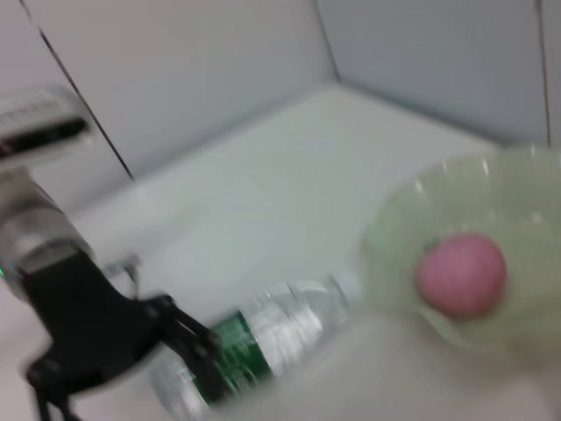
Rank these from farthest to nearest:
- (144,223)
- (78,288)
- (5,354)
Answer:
(144,223)
(5,354)
(78,288)

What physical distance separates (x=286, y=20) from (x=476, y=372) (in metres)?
0.592

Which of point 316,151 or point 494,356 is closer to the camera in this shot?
point 494,356

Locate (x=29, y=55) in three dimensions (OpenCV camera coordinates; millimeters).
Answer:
(-329, -200, 687)

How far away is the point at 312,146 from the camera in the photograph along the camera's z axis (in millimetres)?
703

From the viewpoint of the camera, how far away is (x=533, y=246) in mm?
440

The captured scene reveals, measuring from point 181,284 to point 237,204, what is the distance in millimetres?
134

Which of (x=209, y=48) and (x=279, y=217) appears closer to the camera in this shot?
(x=279, y=217)

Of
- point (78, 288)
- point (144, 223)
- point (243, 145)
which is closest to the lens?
point (78, 288)

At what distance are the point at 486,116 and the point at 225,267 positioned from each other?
0.329m

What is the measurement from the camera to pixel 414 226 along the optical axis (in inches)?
18.16

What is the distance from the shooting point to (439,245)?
1.316 ft

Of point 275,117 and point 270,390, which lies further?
point 275,117

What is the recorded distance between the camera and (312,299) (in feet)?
1.378

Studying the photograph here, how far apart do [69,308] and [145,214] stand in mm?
378

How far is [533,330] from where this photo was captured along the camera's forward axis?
1.251 ft

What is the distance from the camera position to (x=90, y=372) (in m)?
0.299

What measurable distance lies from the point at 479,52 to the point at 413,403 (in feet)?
1.177

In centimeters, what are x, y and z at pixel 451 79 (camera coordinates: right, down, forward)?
(18.7, -15.0, 60.4)

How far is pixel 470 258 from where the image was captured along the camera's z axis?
0.381 m

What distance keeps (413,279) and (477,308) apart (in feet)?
0.167

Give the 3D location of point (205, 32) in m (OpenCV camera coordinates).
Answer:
(-0.115, -0.256, 0.760)

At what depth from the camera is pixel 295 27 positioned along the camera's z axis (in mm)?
803
